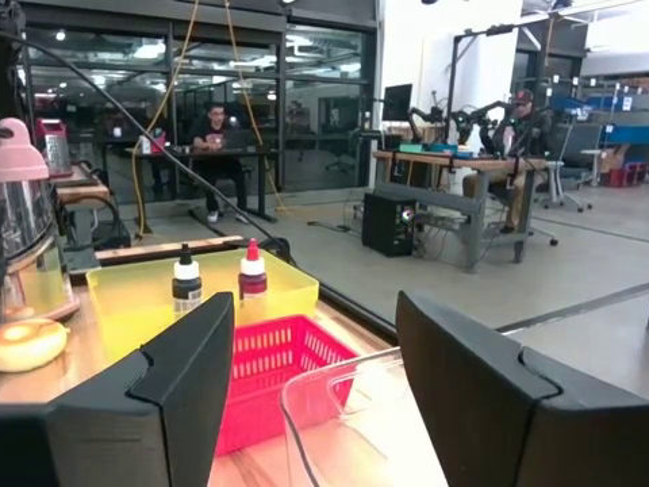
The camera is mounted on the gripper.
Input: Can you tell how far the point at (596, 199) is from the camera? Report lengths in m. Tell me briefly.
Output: Looking through the camera, the point at (596, 199) is about 5.610m away.
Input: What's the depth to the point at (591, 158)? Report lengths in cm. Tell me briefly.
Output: Relative to the camera, the point at (591, 158) sits at a depth of 557.0cm.
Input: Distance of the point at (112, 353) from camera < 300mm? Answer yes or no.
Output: No
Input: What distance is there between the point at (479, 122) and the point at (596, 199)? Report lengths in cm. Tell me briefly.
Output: The distance of the point at (479, 122) from the point at (596, 199) is about 321.4cm.
